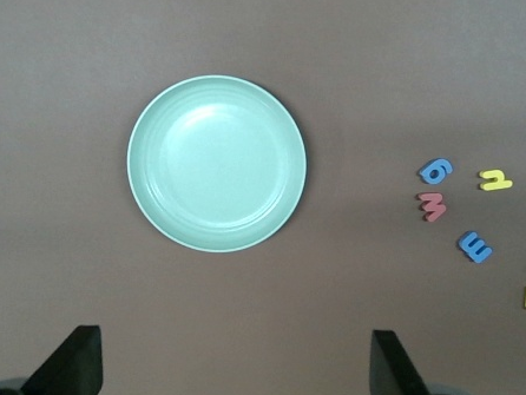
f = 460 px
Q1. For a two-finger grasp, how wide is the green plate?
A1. 7.8 in

